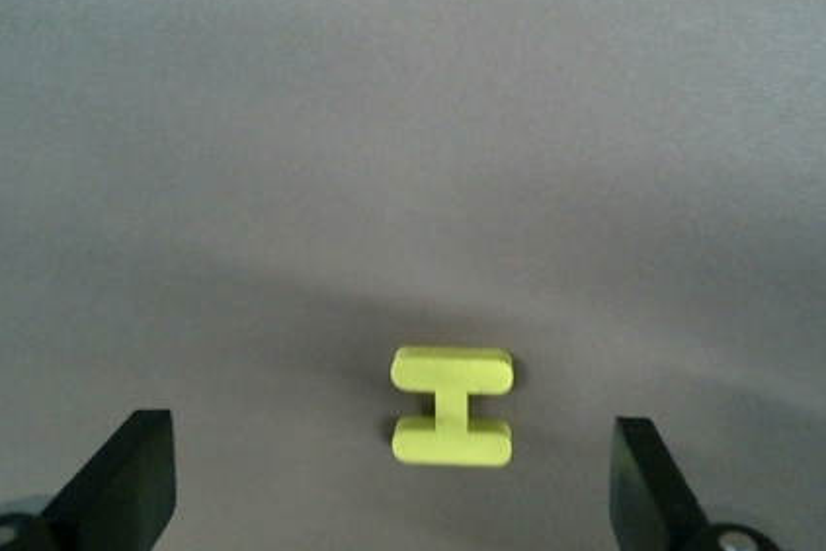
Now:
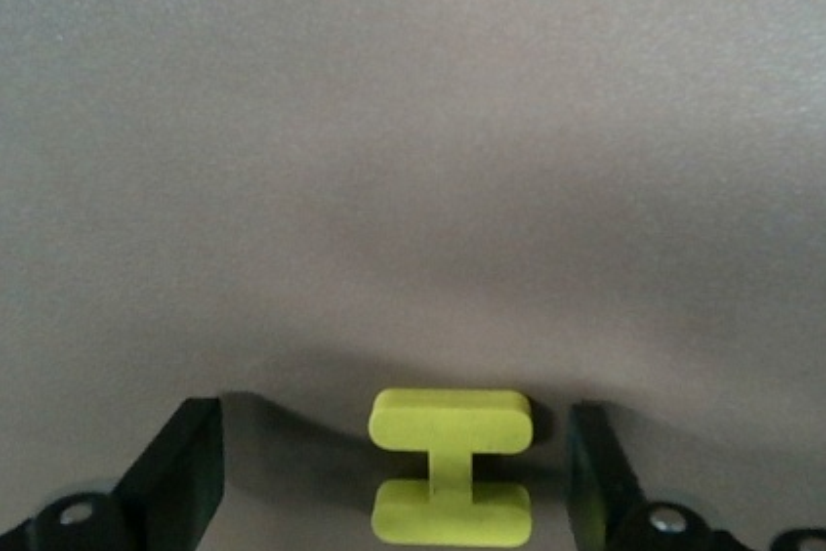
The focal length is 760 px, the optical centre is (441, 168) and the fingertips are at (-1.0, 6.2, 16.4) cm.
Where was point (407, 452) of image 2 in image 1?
[419, 392]
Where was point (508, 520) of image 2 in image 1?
[494, 445]
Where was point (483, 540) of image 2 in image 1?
[475, 460]
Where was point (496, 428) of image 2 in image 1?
[486, 374]
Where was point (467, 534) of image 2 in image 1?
[463, 455]
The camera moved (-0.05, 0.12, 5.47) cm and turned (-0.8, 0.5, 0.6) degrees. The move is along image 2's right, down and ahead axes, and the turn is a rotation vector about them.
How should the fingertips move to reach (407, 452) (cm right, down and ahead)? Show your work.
Match in image 1: (419, 392)
Lens distortion: small
With the camera's turn undone = (419, 392) rotated by (0.8, -0.5, -0.6) degrees = (415, 381)
Parallax in y = 381 - 452 = -71 px
Pixels from centre = 381 - 168 = 213 px
Depth = (focal length * move down - pixels from centre * move ahead) / parallax = (760 * 0.12 - 213 * 5.47) / (-71) = (91.2 - 1165.11) / (-71) = -1073.91 / (-71) = 15.1 cm
Right of the camera = (x - centre x) * depth / focal length = (407 - 441) * 15.1 / 760 = -0.7 cm
Down from the camera = (y - centre y) * depth / focal length = (452 - 168) * 15.1 / 760 = 5.6 cm
Offset = (right, down, depth) - fingertips = (-0.7, 5.6, 15.1) - (-1.0, 6.2, 16.4) = (0.3, -0.6, -1.3) cm
Is that point where the fingertips would close? yes
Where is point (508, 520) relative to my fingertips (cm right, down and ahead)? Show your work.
Match in image 1: (494, 445)
Lens distortion: small
With the camera's turn undone = (494, 445) rotated by (0.8, -0.5, -0.6) degrees = (490, 432)
Parallax in y = 432 - 520 = -88 px
Pixels from centre = 432 - 168 = 264 px
Depth = (focal length * move down - pixels from centre * move ahead) / parallax = (760 * 0.12 - 264 * 5.47) / (-88) = (91.2 - 1444.08) / (-88) = -1352.88 / (-88) = 15.4 cm
Right of the camera = (x - centre x) * depth / focal length = (508 - 441) * 15.4 / 760 = 1.4 cm
Down from the camera = (y - centre y) * depth / focal length = (520 - 168) * 15.4 / 760 = 7.1 cm
Offset = (right, down, depth) - fingertips = (1.4, 7.1, 15.4) - (-1.0, 6.2, 16.4) = (2.4, 0.9, -1.0) cm
Is that point where the fingertips would close? maybe
